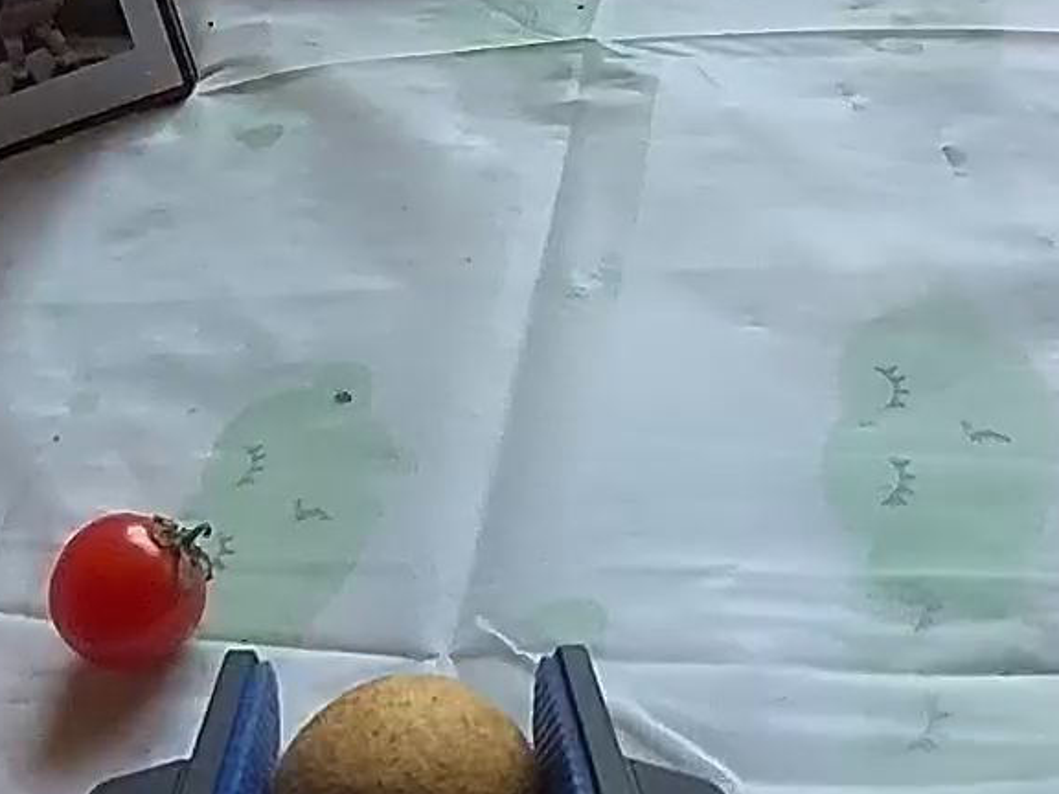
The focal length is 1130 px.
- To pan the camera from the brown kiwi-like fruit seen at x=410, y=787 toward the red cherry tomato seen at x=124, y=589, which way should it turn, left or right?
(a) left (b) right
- a
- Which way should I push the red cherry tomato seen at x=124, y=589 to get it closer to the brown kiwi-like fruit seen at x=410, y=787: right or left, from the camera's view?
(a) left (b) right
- b
